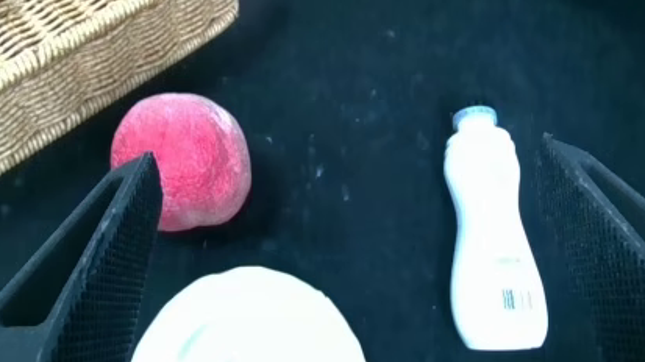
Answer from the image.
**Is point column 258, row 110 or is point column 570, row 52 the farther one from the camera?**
point column 570, row 52

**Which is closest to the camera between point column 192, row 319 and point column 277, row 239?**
point column 192, row 319

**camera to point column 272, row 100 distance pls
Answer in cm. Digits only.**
30.8

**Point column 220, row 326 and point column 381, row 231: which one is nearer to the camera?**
point column 220, row 326

